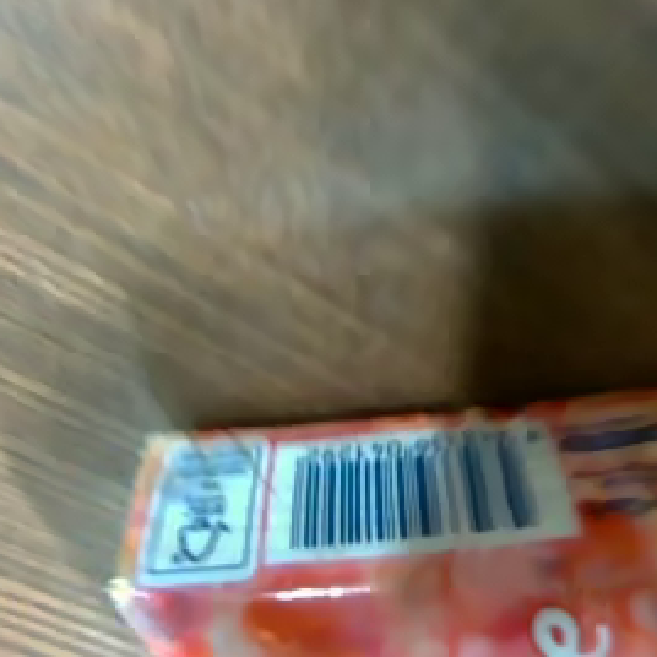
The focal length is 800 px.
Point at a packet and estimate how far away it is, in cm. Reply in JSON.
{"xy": [579, 540], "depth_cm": 8.0}
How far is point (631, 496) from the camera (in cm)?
8.5
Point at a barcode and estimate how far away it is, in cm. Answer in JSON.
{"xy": [400, 491], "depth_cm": 8.8}
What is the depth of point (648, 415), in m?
0.096
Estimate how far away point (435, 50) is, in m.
0.074
